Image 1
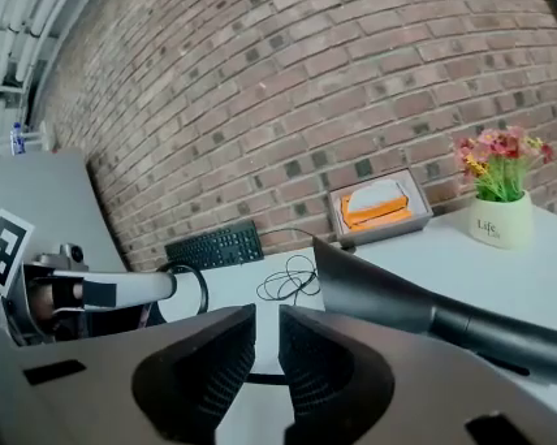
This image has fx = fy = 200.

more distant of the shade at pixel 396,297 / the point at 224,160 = point at 224,160
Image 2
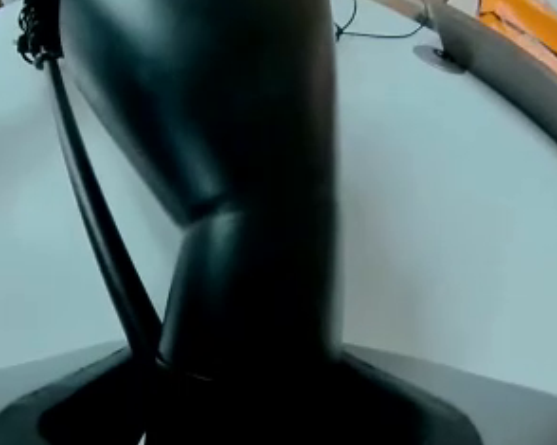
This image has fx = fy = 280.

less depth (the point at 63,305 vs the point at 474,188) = point at 63,305
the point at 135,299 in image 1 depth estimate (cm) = 12.4
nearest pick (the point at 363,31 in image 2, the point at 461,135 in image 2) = point at 461,135 in image 2
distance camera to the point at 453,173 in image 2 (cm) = 17.4
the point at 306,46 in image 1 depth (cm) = 40.6
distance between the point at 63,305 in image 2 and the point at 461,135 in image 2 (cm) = 27.6
